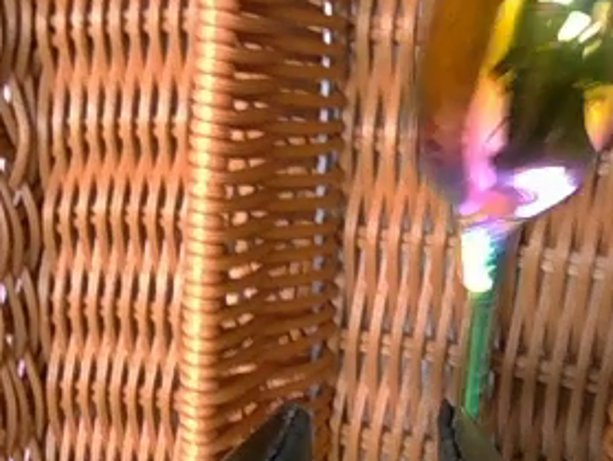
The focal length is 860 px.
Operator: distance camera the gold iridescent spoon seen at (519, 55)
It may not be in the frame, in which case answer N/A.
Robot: 0.159 m
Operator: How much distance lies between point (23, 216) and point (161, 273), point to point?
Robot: 0.045 m
